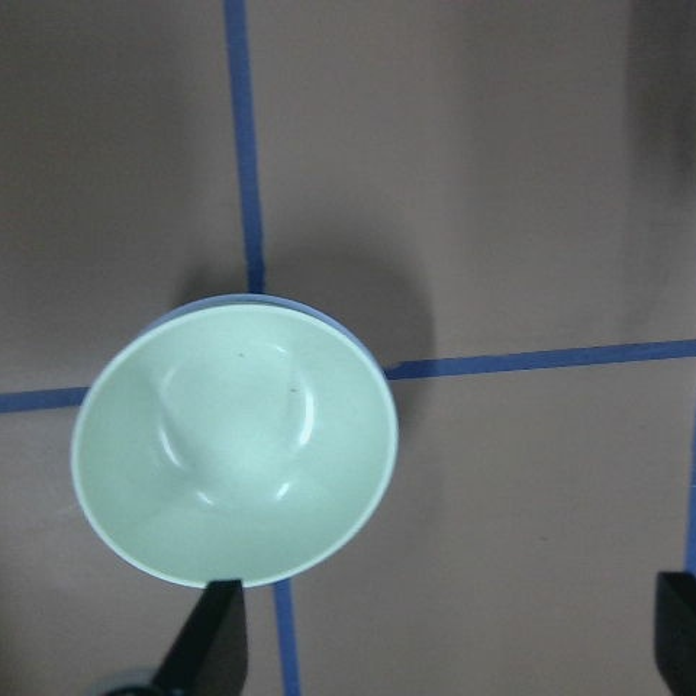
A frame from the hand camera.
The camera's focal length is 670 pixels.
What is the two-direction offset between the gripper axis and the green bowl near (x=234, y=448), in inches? left: 4.1 and down: 0.9
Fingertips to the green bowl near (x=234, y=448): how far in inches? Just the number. 9.6
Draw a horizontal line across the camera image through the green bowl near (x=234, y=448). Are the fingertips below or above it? below
